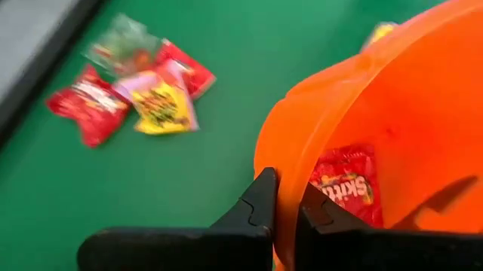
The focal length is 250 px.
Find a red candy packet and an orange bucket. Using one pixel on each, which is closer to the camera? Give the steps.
Red candy packet: pixel (87, 102), depth ≈ 26.2 cm
Orange bucket: pixel (395, 100), depth ≈ 15.3 cm
Depths: 15.3 < 26.2
Closer to the camera: orange bucket
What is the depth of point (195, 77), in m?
0.288
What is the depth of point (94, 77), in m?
0.278
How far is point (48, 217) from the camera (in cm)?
24.5
